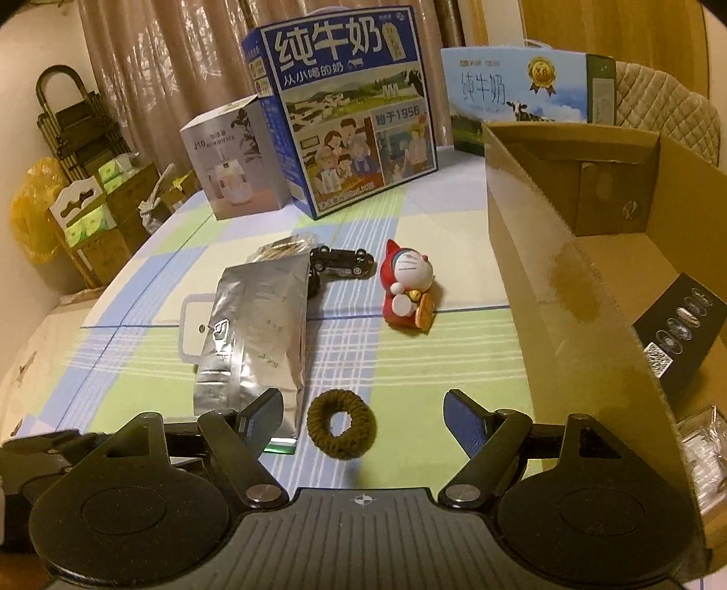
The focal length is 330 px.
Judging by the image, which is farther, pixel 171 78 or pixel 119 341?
pixel 171 78

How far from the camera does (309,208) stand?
0.45 meters

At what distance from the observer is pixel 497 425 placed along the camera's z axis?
91mm

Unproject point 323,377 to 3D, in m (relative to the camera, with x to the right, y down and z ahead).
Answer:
(-0.030, 0.049, 0.261)

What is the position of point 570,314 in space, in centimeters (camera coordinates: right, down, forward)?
(8.6, 0.0, 12.2)

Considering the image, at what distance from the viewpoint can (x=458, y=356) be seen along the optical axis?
25.0cm

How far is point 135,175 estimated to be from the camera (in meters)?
1.06

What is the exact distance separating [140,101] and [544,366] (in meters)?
2.08

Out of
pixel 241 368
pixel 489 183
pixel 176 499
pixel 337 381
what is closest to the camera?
pixel 176 499

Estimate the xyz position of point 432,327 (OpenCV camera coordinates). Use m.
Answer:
(0.058, 0.011, 0.276)

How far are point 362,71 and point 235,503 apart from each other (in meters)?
0.47

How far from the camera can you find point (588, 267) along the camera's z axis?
9.9 cm

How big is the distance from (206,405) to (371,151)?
384mm

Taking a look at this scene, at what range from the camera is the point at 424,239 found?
1.214 ft

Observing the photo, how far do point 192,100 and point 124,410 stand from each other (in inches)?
65.03

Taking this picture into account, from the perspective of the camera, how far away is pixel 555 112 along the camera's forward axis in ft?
1.16

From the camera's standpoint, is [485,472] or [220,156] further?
[220,156]

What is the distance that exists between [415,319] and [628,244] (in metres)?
0.27

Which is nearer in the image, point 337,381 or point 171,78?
point 337,381

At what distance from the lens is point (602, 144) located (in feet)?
0.79

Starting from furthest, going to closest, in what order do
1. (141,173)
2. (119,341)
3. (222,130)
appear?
(141,173) > (222,130) > (119,341)

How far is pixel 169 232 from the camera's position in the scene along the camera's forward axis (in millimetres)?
580

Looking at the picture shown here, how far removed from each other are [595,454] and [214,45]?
70.37 inches
